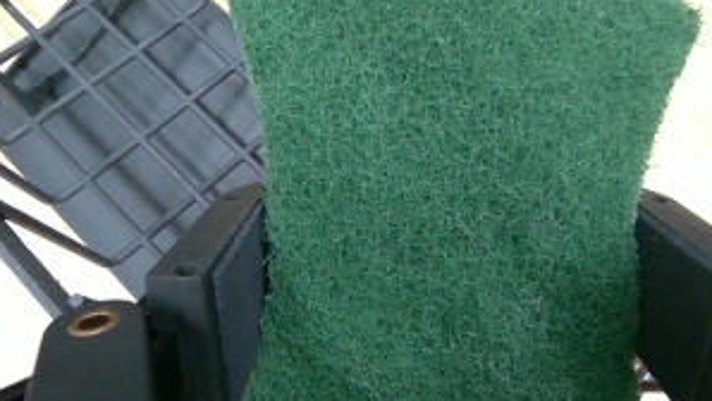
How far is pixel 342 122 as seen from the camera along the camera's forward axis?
7.2 cm

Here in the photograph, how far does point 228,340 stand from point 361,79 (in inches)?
1.53

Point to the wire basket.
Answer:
(94, 130)

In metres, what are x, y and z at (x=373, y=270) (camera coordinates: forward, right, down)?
(0.073, 0.003, 0.010)

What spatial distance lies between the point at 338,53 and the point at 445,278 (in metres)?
0.034

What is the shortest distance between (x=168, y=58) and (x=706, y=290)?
0.606 ft

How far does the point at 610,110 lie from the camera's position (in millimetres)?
69

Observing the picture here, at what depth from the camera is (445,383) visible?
0.238ft

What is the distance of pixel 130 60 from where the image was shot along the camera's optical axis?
180 mm

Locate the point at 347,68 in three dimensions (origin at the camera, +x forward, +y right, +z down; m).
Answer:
(0.071, -0.001, -0.018)

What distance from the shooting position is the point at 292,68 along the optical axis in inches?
2.89

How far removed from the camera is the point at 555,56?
0.068 m

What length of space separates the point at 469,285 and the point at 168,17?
0.173 metres

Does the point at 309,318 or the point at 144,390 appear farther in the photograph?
the point at 309,318

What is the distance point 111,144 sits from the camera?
0.193 metres

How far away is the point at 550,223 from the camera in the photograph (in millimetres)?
69
